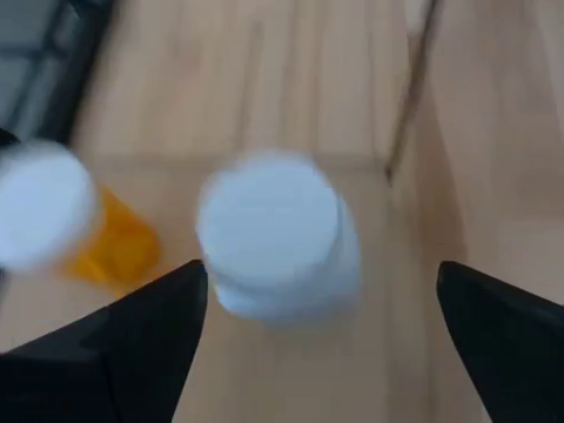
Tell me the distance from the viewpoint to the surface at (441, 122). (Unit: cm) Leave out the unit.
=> 25.2
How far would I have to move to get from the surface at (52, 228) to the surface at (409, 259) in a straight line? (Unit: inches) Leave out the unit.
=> 7.0
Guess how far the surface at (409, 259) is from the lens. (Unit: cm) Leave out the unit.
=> 22.1
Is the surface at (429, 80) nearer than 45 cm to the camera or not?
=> yep
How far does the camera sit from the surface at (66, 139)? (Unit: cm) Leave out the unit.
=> 28.5
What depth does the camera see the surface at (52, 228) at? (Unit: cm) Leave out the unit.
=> 13.3
